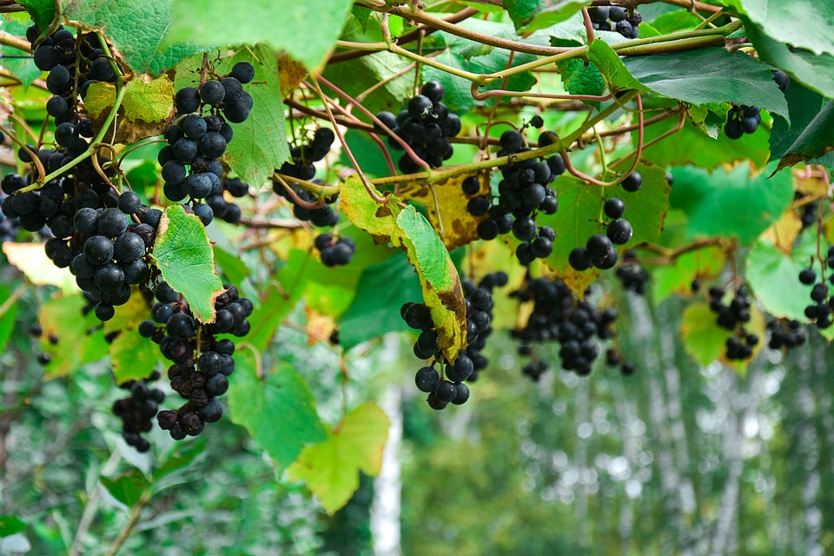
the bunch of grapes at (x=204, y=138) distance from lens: 0.602 m
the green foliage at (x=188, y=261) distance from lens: 0.582 m
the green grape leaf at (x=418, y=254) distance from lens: 0.603 m
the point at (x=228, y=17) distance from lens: 0.428 m
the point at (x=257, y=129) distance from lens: 0.685 m
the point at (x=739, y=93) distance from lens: 0.603 m
